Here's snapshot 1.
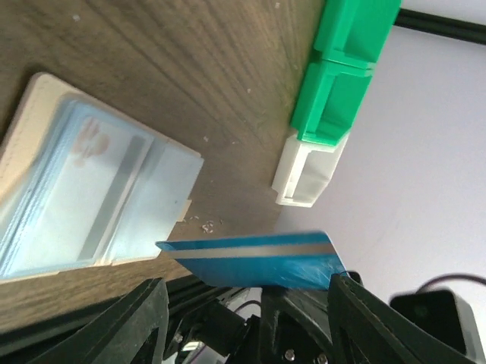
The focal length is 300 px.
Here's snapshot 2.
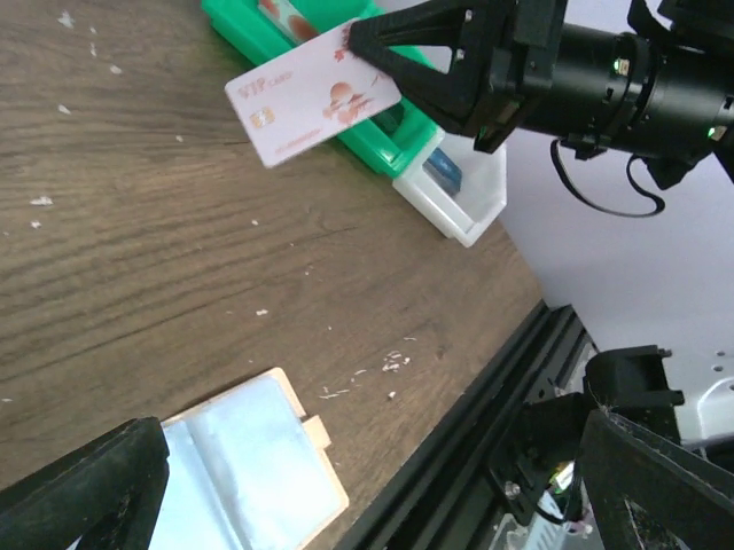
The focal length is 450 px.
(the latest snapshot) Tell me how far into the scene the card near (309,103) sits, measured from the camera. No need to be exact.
25 centimeters

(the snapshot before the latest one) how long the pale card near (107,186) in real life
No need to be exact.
9 centimeters

